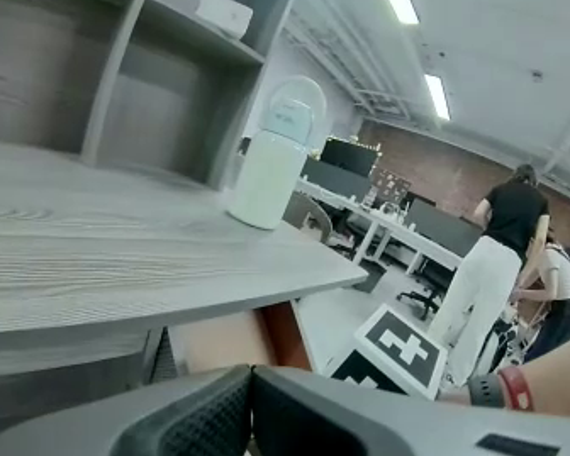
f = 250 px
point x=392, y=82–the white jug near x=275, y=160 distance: 4.101 meters
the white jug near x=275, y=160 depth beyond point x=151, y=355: 0.147 meters
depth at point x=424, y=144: 4.089 meters
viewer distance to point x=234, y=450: 0.082 meters
